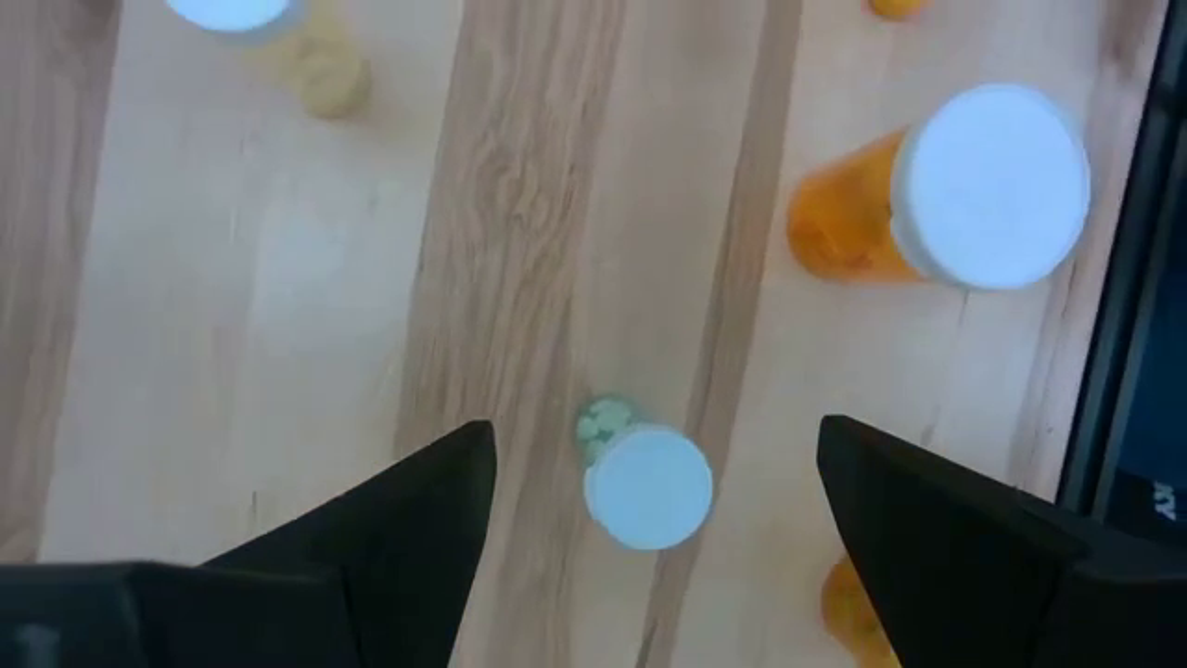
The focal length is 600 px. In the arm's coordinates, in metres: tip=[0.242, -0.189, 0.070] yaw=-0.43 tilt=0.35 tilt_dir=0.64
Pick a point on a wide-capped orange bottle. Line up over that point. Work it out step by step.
Wide-capped orange bottle: at (995, 186)
Spot straight below the gripper: (642, 434)
Gap right in the picture ≈ 0.075 m
Gap up in the picture ≈ 0.051 m
Picture right, in the arm's axes = (cos(yaw), sin(yaw)) = (cos(-0.43), sin(-0.43)) = (0.909, -0.417)
Picture up, in the arm's axes = (-sin(yaw), cos(yaw)) = (0.417, 0.909)
Move = gap right · picture right + gap up · picture up = 0.075 · (0.909, -0.417) + 0.051 · (0.417, 0.909) = (0.089, 0.015) m
Target = tip + move = (0.242, -0.189) + (0.089, 0.015) = (0.331, -0.174) m
Length of the move = √(0.089² + 0.015²) = 0.090 m
Lined up before the move (within 0.02 m)? 0.090 ≥ 0.02, so no
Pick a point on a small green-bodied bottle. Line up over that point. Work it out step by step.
Small green-bodied bottle: at (648, 487)
Spot straight below the gripper: (642, 434)
Gap right in the picture ≈ 0.001 m
Gap up in the picture ≈ -0.010 m
Picture right, in the arm's axes = (cos(yaw), sin(yaw)) = (cos(-0.43), sin(-0.43)) = (0.909, -0.417)
Picture up, in the arm's axes = (-sin(yaw), cos(yaw)) = (0.417, 0.909)
Move = gap right · picture right + gap up · picture up = 0.001 · (0.909, -0.417) + (-0.010) · (0.417, 0.909) = (-0.003, -0.010) m
Target = tip + move = (0.242, -0.189) + (-0.003, -0.010) = (0.239, -0.199) m
Length of the move = √((-0.003)² + (-0.010)²) = 0.010 m
Lined up before the move (within 0.02 m)? 0.010 < 0.02, so yes
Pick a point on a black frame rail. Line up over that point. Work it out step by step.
Black frame rail: at (1132, 279)
Spot straight below the gripper: (642, 434)
Gap right in the picture ≈ 0.191 m
Gap up in the picture ≈ 0.036 m
Picture right, in the arm's axes = (cos(yaw), sin(yaw)) = (cos(-0.43), sin(-0.43)) = (0.909, -0.417)
Picture up, in the arm's axes = (-sin(yaw), cos(yaw)) = (0.417, 0.909)
Move = gap right · picture right + gap up · picture up = 0.191 · (0.909, -0.417) + 0.036 · (0.417, 0.909) = (0.189, -0.047) m
Target = tip + move = (0.242, -0.189) + (0.189, -0.047) = (0.431, -0.236) m
Length of the move = √(0.189² + (-0.047)²) = 0.195 m
Lined up before the move (within 0.02 m)? 0.195 ≥ 0.02, so no
